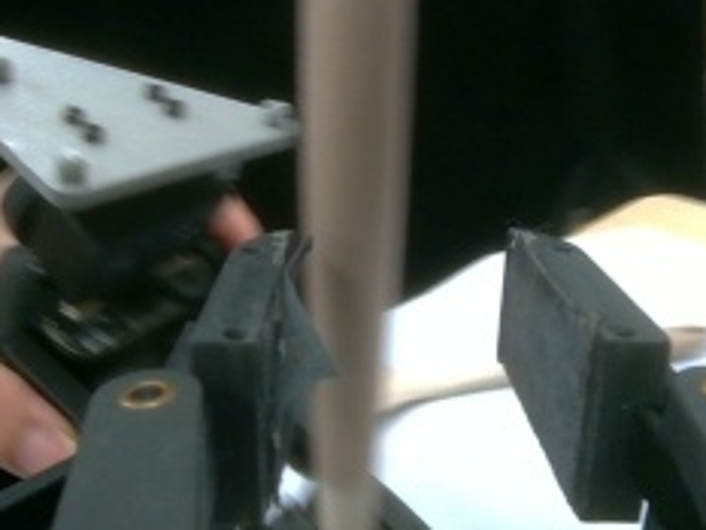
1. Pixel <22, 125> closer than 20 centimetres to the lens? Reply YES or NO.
YES
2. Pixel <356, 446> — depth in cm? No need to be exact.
16
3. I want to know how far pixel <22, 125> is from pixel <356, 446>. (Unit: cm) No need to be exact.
10
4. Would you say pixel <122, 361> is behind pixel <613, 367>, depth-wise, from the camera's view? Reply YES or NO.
YES
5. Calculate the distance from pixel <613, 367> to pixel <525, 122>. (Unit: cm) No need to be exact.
127
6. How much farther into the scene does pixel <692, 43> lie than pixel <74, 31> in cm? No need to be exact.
44
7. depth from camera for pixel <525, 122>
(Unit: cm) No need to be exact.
127
